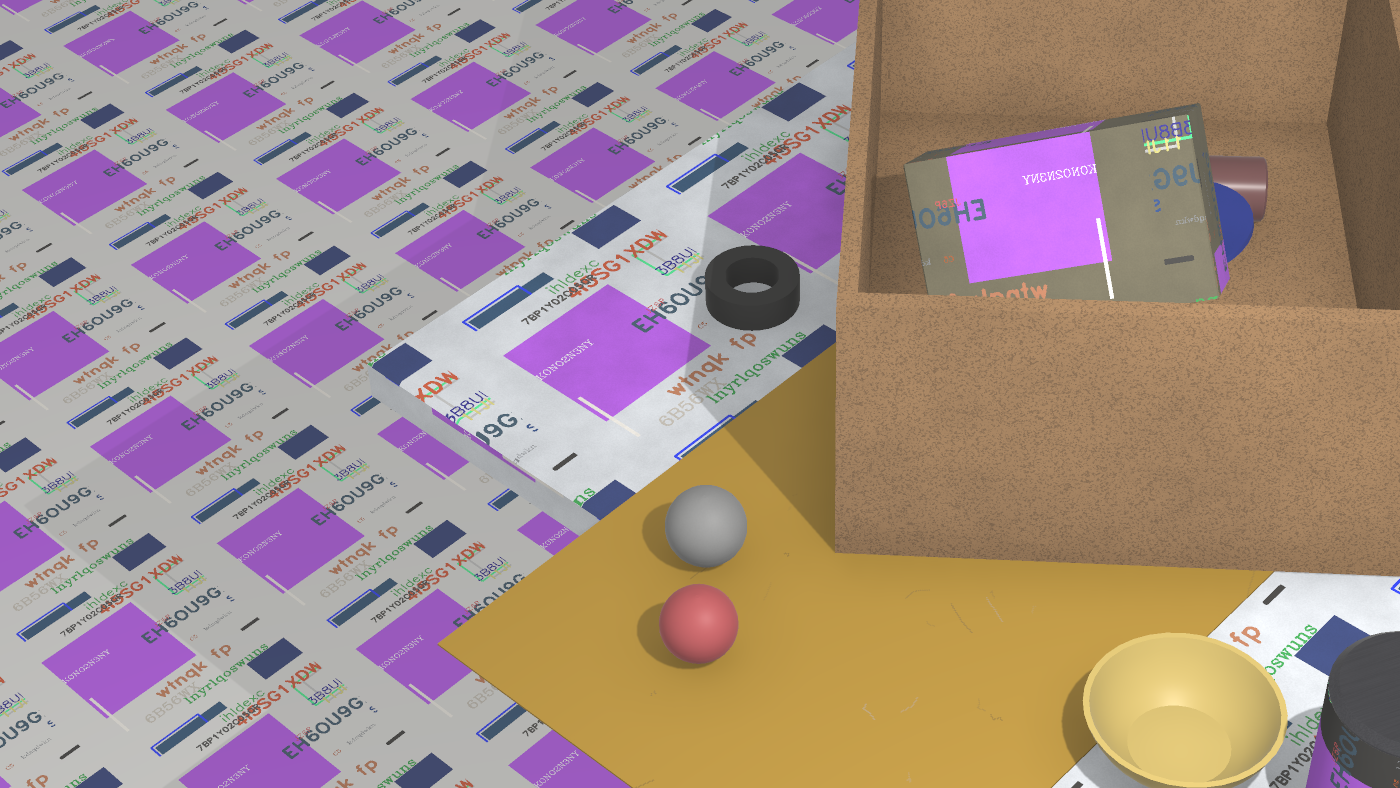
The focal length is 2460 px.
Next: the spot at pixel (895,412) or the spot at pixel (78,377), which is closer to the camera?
the spot at pixel (895,412)

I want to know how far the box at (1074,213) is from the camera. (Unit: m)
about 1.30 meters

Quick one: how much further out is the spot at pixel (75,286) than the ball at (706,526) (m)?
about 1.17 meters

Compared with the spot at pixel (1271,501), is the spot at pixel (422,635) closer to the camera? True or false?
false

